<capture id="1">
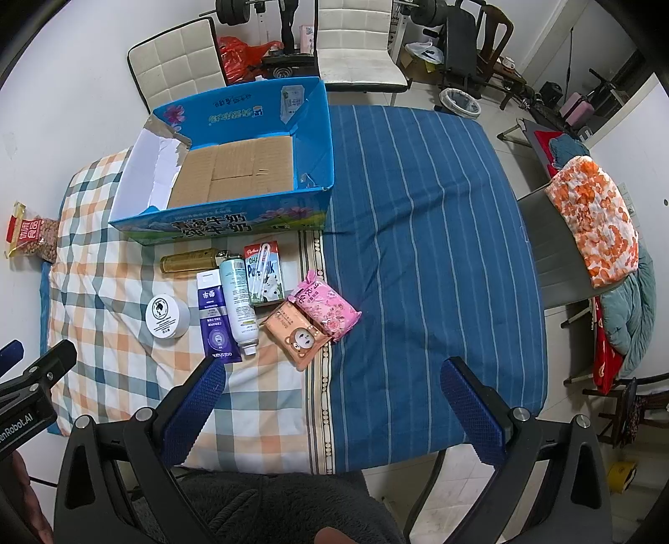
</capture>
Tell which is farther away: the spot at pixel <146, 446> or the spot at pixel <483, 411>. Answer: the spot at pixel <483, 411>
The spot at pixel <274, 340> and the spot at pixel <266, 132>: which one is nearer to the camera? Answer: the spot at pixel <274, 340>
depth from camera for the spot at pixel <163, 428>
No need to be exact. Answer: 59 mm
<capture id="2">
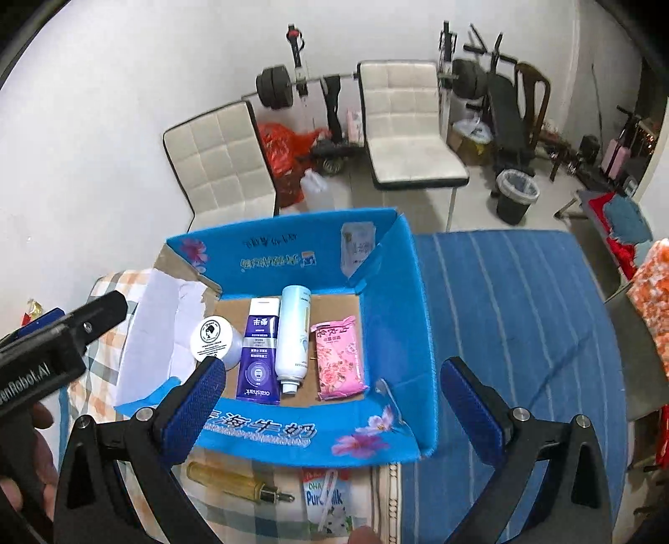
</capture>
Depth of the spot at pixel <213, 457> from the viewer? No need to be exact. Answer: 258 mm
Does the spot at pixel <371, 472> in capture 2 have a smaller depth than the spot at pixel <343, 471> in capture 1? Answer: yep
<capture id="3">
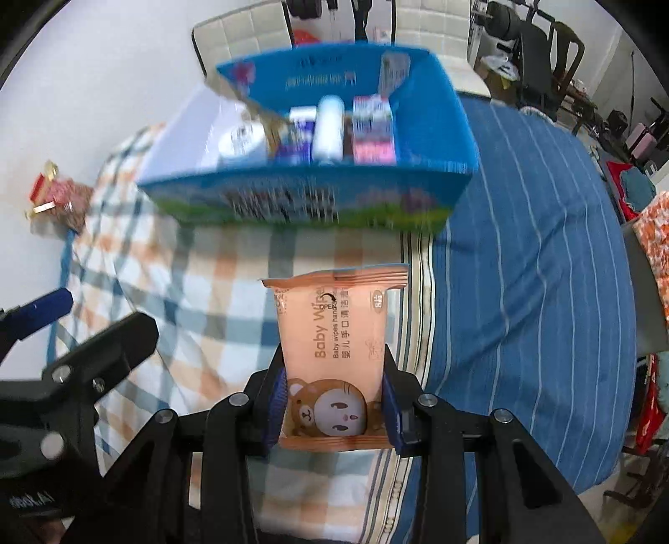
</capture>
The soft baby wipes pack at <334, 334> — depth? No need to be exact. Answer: 111 mm
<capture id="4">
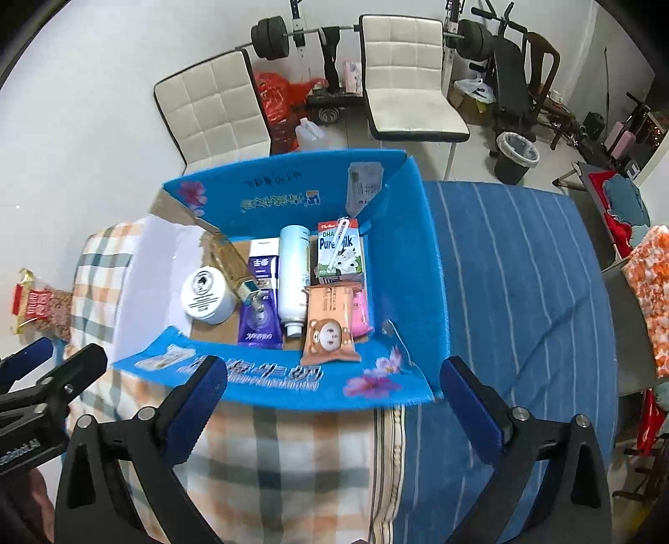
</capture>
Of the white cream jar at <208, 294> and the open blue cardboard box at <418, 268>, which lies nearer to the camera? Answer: the open blue cardboard box
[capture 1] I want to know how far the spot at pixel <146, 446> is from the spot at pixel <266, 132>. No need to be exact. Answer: 517 mm
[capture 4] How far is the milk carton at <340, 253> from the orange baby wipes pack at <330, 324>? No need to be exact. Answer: 87 mm
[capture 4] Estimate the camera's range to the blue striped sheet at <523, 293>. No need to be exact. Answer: 315 mm
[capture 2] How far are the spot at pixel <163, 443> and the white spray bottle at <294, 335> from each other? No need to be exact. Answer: 251 mm
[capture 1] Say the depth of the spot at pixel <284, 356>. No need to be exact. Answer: 347 mm
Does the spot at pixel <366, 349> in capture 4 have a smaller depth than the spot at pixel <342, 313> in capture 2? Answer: yep
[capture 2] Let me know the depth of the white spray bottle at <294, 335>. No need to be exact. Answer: 305 mm
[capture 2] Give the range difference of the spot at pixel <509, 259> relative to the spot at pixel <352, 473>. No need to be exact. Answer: 128 mm
